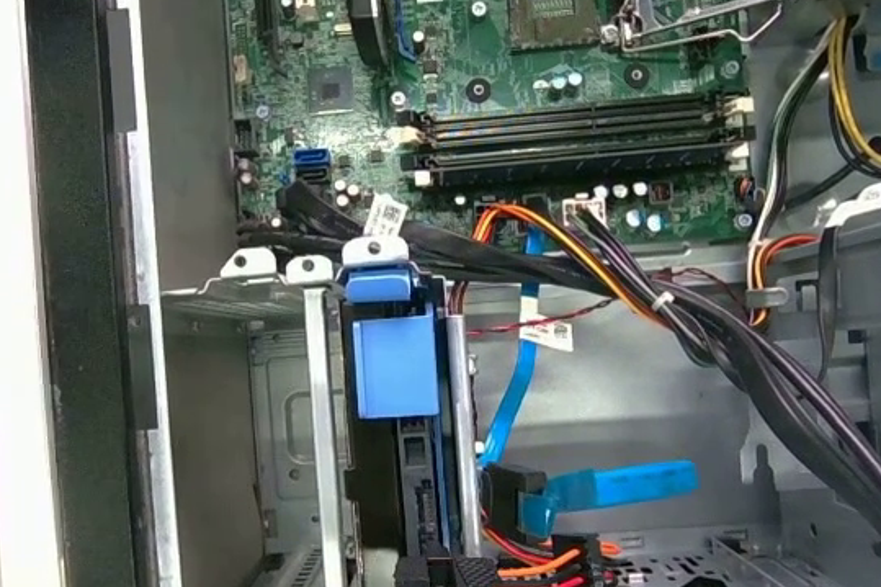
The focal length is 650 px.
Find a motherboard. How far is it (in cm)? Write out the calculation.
Position in the image: (453, 77)
Opposite edges: (232, 92), (746, 92)
Apparent size = 746 − 232 = 514 px
Actual size ≈ 24.2 cm
Distance = focal length × actual size / apparent size = 650 × 24.2 / 514 = 30.6 cm
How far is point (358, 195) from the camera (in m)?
0.306
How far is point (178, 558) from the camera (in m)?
0.165
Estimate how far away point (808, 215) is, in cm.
30.9
